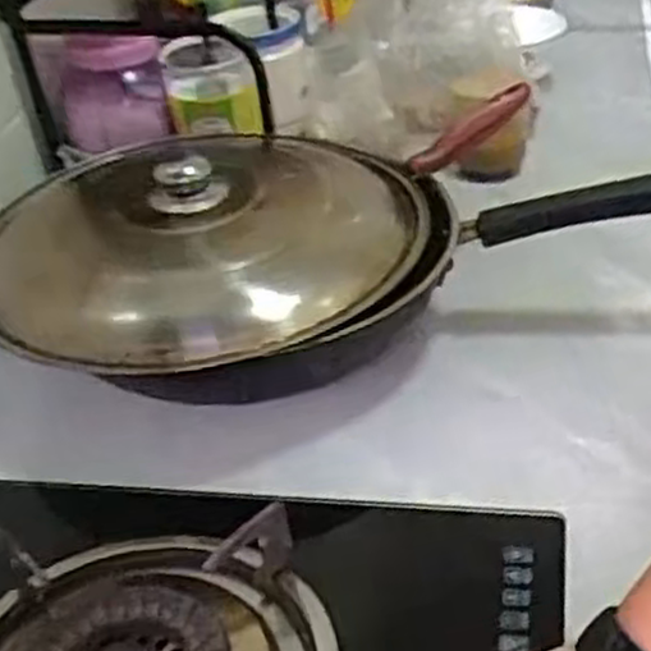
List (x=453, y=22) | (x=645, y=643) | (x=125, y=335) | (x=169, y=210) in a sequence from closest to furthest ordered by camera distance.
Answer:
(x=645, y=643) → (x=125, y=335) → (x=169, y=210) → (x=453, y=22)

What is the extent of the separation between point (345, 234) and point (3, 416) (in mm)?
289

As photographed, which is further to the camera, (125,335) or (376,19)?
(376,19)

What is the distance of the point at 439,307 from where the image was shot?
811mm

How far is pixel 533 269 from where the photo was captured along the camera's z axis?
2.649 ft

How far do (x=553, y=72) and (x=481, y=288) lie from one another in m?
0.456

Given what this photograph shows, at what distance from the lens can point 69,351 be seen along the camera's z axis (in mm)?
644

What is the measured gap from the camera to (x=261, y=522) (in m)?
0.544

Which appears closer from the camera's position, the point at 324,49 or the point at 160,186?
the point at 160,186

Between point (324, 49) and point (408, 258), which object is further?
point (324, 49)

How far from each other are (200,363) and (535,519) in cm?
23.3

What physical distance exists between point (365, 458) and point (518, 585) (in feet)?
0.481

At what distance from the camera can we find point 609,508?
0.598m

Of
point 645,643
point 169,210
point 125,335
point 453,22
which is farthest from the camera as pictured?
point 453,22

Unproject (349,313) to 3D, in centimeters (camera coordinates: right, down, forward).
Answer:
(1.6, -0.7, 64.2)

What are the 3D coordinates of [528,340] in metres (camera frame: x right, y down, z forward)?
(0.160, 0.012, 0.752)

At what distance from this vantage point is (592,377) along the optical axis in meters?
0.709

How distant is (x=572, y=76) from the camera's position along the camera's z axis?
3.820 ft

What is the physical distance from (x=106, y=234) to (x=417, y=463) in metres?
0.271

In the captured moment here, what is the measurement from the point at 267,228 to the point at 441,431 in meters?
0.193

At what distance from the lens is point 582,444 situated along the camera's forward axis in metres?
0.653

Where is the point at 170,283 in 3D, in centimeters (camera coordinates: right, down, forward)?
(-10.4, -2.7, 67.1)

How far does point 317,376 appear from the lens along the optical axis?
705 millimetres
